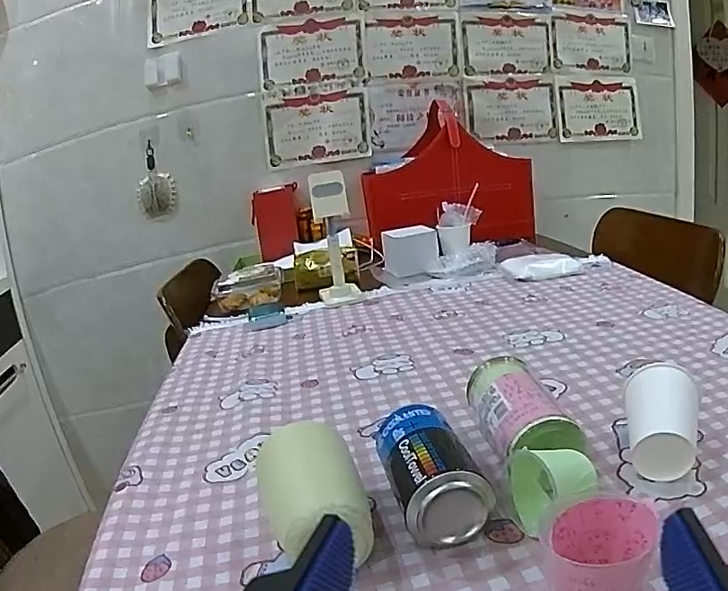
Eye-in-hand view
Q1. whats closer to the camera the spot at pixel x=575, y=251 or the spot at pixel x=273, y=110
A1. The spot at pixel x=575, y=251

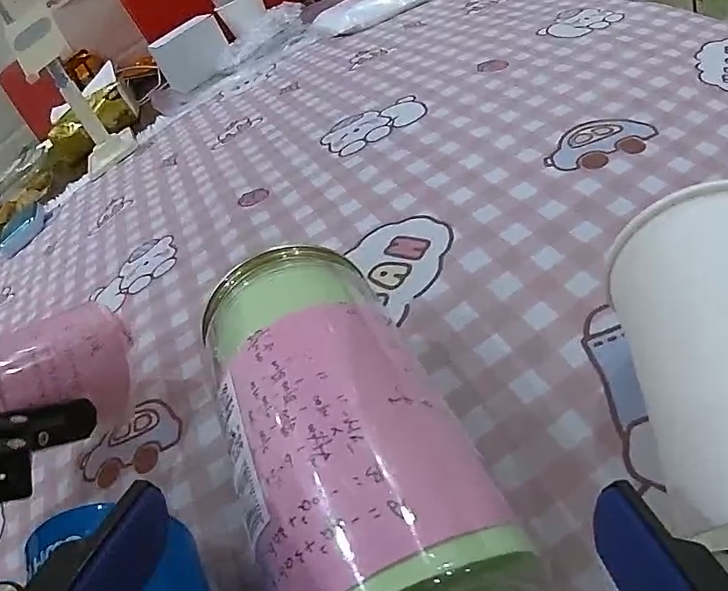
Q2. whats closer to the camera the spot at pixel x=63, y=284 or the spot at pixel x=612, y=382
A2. The spot at pixel x=612, y=382

